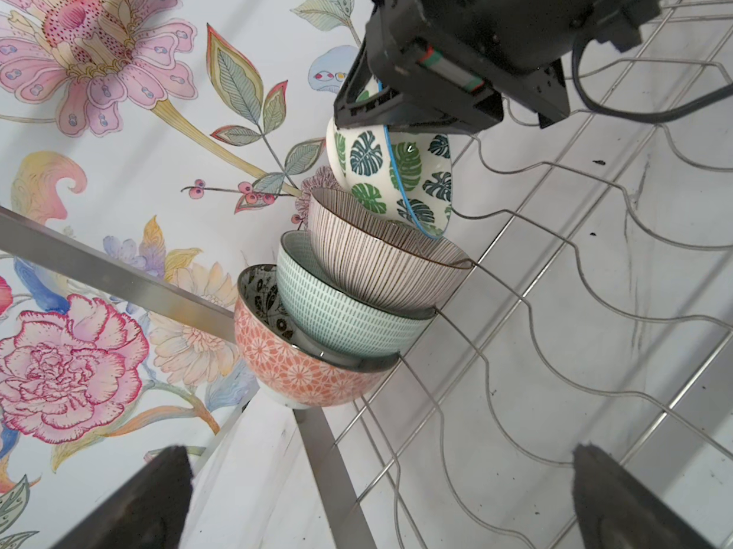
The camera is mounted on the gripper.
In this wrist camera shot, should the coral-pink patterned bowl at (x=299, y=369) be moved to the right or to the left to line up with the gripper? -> Right
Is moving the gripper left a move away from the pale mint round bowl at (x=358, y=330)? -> Nope
